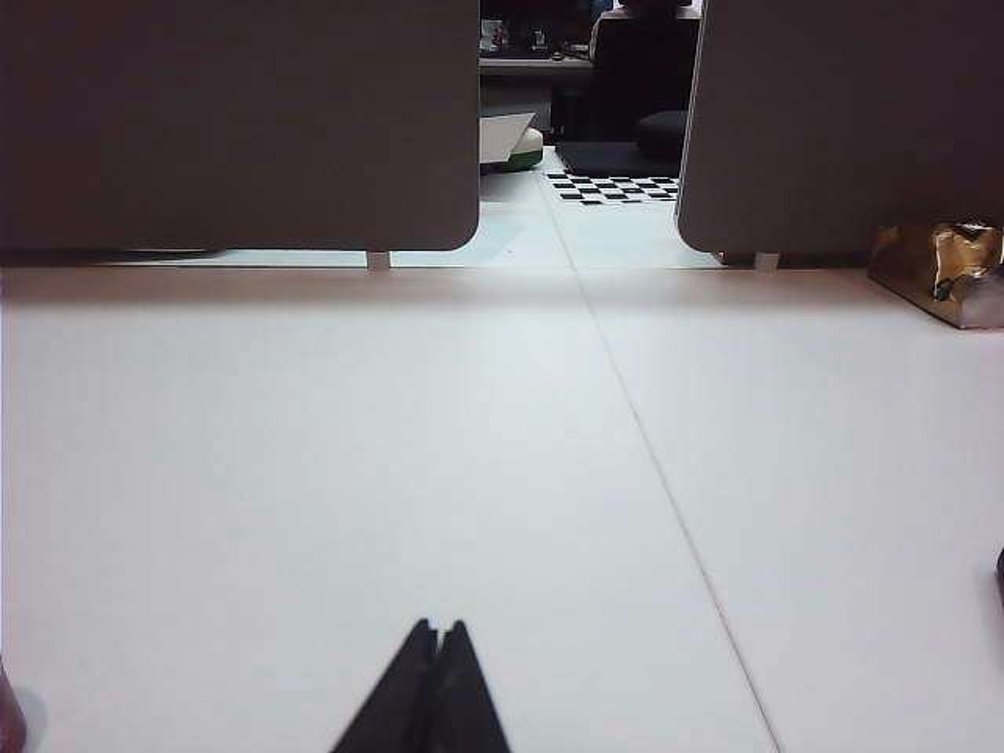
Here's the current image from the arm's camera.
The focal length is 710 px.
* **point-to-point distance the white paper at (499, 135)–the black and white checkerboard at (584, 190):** 162 millimeters.
